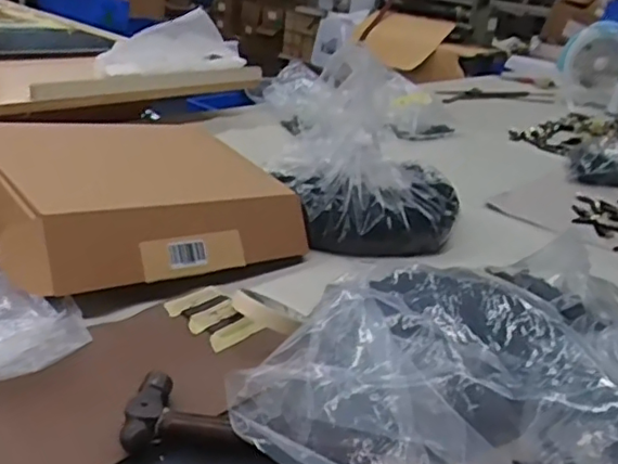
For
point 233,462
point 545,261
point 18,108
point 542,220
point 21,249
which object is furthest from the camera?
point 542,220

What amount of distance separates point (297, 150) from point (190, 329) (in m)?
0.438

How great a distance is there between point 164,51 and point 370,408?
133.9 centimetres

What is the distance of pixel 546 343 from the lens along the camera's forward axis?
56.3cm

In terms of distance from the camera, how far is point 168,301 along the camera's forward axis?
2.304 feet

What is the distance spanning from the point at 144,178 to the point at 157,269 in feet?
0.784

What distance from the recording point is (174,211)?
0.774m

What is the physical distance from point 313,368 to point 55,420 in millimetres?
211

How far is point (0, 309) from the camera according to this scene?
0.639 m

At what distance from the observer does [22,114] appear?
1.126 m

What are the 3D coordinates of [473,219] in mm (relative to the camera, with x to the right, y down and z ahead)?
(301, -23, 1193)

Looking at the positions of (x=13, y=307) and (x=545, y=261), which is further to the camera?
(x=545, y=261)

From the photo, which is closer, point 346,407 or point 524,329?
point 346,407

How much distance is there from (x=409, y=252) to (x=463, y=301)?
32.8 cm

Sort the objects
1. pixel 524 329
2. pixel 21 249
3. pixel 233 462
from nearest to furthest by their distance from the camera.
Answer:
pixel 233 462
pixel 524 329
pixel 21 249

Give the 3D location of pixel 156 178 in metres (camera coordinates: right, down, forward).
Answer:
(-0.218, -0.077, 0.933)

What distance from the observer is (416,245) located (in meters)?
0.989

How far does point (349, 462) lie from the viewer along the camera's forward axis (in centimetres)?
48.3

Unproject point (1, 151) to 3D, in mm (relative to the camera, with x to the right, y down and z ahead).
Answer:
(-394, -104, 835)

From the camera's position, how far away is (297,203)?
0.913 m

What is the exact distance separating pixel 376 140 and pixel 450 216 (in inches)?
7.46

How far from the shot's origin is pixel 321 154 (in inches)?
39.99

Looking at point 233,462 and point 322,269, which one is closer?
point 233,462
